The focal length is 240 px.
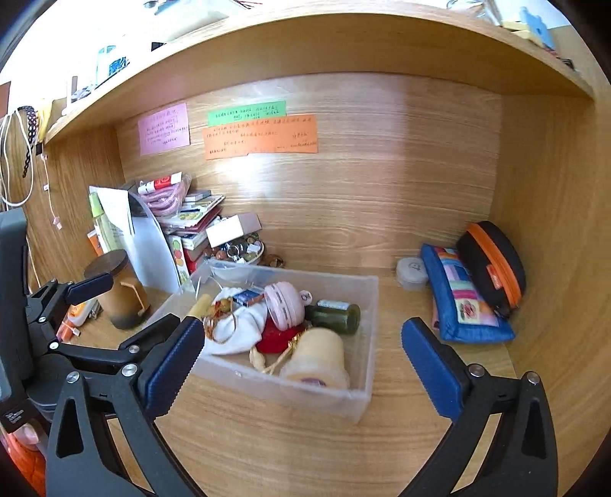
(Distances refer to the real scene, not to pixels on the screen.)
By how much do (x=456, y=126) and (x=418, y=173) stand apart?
10.8 centimetres

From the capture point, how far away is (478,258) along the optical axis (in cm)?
26.1

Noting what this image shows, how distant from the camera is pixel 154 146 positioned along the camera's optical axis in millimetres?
388

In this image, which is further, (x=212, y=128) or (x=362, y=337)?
(x=212, y=128)

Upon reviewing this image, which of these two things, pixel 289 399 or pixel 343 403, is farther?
pixel 289 399

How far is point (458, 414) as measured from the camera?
0.164 feet

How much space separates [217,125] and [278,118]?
0.114 metres

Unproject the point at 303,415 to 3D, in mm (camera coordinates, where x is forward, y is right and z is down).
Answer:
(210, 2, 172)

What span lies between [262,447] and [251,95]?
0.473m

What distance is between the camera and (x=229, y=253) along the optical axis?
38.4cm

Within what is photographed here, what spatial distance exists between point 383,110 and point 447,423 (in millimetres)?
420

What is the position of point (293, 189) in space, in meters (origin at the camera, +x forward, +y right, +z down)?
(0.392, -0.014, -0.111)

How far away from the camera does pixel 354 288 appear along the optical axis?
29.9 centimetres

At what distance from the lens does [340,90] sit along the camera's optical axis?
0.287m

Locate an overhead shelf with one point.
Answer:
(305, 41)

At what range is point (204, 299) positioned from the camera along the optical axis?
0.311m

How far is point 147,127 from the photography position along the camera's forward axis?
365mm

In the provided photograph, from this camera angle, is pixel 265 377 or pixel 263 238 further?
pixel 263 238
